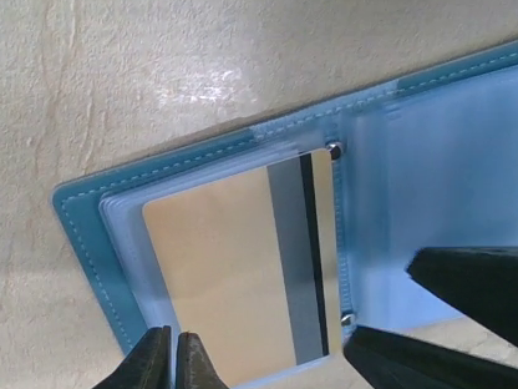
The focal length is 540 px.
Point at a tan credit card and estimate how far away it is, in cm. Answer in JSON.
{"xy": [243, 241], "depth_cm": 16.2}
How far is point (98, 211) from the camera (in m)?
0.151
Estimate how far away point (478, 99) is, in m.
0.152
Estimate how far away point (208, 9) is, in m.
0.128
